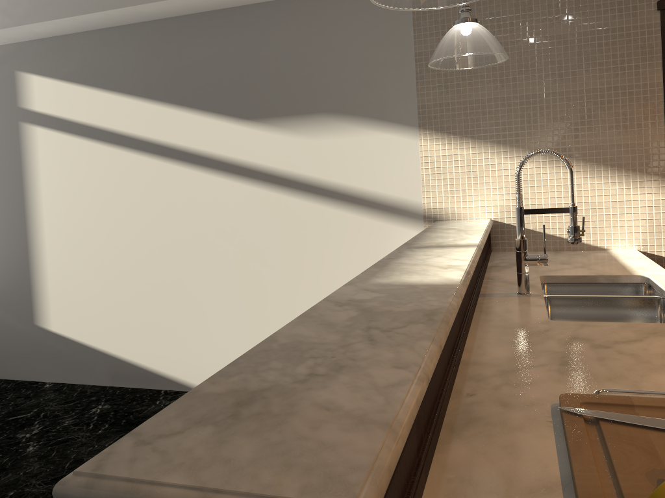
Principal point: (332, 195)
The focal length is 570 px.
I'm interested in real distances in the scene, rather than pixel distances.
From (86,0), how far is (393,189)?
7.36ft

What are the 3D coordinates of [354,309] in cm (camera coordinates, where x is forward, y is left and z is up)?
(123, -5, -25)

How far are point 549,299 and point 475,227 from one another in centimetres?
68

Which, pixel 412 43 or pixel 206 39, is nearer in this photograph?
pixel 412 43

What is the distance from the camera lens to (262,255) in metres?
3.63

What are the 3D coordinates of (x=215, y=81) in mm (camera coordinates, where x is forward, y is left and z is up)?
(3678, 752, 729)

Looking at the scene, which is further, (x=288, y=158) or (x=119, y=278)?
(x=119, y=278)

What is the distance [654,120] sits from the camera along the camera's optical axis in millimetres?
2926

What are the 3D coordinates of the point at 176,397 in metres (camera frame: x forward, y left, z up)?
(3.76, 1.02, -1.33)

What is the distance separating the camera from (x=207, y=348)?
3.79m

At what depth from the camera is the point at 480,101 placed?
3.18 meters

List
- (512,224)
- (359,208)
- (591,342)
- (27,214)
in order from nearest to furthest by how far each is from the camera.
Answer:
(591,342)
(512,224)
(359,208)
(27,214)

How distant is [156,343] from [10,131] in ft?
6.25

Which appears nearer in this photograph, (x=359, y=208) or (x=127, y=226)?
(x=359, y=208)

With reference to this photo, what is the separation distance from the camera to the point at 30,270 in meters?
4.21

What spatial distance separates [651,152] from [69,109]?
3.67 meters

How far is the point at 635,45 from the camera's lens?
294 centimetres

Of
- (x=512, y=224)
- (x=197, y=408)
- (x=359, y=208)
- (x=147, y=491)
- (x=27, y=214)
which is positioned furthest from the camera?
(x=27, y=214)

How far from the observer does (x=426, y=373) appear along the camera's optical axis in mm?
833

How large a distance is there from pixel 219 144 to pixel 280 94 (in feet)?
1.70

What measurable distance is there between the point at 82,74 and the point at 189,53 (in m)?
0.86

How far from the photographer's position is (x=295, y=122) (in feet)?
11.6

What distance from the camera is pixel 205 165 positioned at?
3727 millimetres
